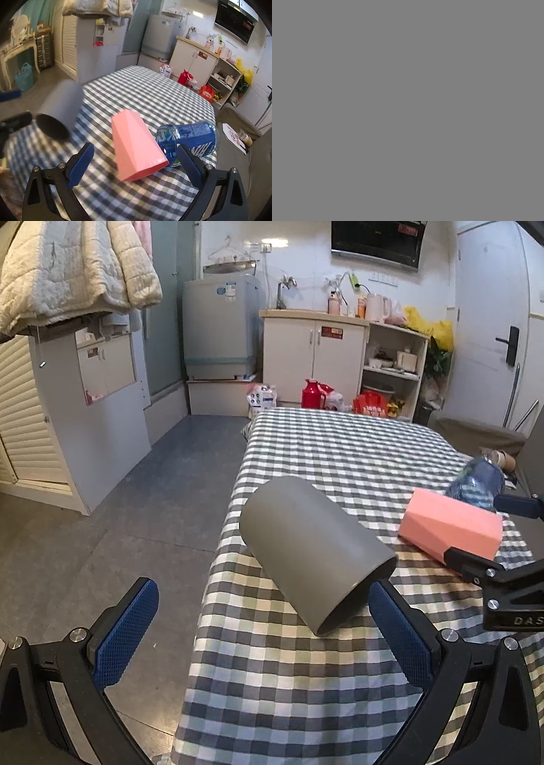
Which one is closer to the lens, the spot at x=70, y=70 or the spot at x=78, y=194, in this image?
the spot at x=78, y=194
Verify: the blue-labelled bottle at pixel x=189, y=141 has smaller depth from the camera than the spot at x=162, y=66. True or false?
true
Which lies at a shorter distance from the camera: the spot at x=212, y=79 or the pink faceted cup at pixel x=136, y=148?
the pink faceted cup at pixel x=136, y=148
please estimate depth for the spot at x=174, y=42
about 1410 mm
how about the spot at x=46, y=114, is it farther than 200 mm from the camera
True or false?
false
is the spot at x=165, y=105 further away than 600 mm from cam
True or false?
false
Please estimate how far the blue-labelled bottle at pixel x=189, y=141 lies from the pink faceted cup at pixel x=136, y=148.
about 74 mm
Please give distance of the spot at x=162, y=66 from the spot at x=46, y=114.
about 1801 mm
